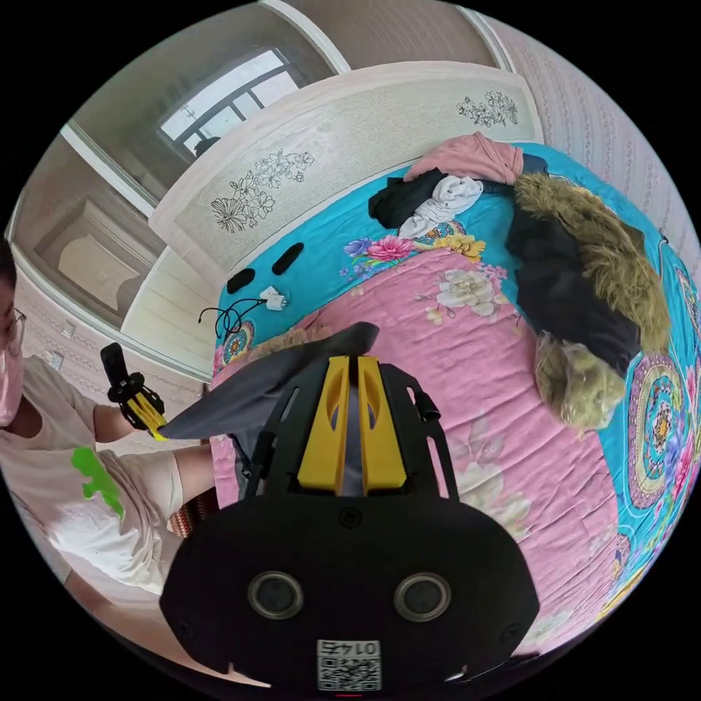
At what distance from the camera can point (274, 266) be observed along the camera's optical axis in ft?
2.152

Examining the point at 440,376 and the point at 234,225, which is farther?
the point at 234,225

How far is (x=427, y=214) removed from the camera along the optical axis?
44.5 cm

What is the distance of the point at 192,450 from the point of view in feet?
1.760

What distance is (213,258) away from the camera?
70.3 centimetres

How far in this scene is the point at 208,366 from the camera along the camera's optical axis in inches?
58.24

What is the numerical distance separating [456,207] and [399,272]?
0.854 ft

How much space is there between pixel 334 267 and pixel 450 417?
0.467 metres

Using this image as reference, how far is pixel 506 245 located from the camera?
33.5cm

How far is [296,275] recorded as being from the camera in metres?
0.605

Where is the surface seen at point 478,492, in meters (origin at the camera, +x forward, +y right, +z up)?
(0.214, 0.183, -0.187)

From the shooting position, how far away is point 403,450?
0.066m

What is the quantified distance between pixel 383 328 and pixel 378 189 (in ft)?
1.952

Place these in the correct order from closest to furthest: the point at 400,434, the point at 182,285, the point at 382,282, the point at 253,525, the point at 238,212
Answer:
the point at 253,525
the point at 400,434
the point at 382,282
the point at 238,212
the point at 182,285

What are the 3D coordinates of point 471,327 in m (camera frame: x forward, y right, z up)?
(0.313, 0.213, 0.052)

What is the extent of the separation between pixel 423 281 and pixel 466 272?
3.64 inches
